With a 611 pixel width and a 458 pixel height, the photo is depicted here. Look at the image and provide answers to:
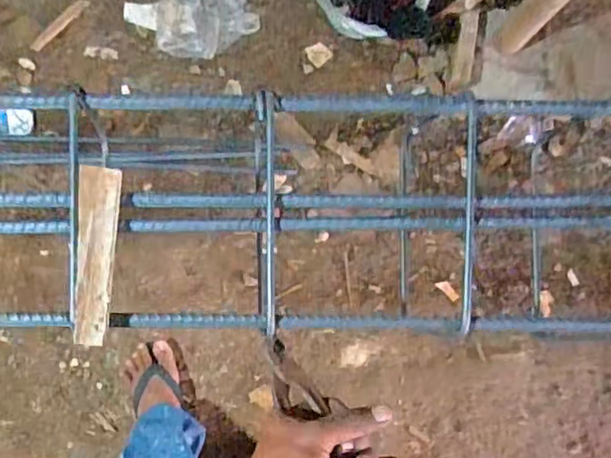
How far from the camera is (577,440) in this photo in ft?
4.171

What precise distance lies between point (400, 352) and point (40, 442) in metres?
0.754

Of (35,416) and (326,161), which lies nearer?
(35,416)

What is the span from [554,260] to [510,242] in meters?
0.106

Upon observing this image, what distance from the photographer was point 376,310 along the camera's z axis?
4.239 feet

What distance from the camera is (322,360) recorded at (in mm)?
1256

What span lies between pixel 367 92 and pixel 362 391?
63.4 centimetres

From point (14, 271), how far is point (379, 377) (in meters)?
0.767

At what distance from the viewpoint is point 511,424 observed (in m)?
1.264

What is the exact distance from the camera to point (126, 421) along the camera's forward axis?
3.830 ft

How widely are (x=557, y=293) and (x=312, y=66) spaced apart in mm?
713

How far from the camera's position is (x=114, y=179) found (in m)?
0.507

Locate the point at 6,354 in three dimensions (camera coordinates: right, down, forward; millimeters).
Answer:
(-592, 249, 1173)

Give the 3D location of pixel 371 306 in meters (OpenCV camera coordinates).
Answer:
(0.137, 0.169, 1.292)

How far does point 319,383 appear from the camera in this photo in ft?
4.112

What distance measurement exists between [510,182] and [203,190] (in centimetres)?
66.4

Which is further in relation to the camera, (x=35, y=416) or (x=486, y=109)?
(x=486, y=109)

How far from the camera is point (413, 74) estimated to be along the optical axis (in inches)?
55.18

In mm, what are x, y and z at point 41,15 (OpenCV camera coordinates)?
(-547, -430, 1337)

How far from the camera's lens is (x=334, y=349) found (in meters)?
1.257
